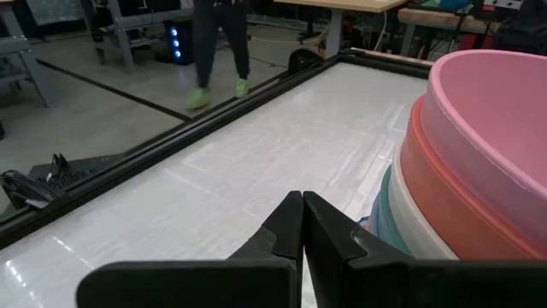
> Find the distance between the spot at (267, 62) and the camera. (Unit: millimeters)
3362
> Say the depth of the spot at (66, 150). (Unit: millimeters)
1795
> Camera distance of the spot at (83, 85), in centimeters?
266.5
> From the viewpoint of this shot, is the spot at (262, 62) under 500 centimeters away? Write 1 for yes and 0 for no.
1
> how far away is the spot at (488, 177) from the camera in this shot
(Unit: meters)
0.082
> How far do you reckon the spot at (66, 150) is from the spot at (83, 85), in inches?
47.1
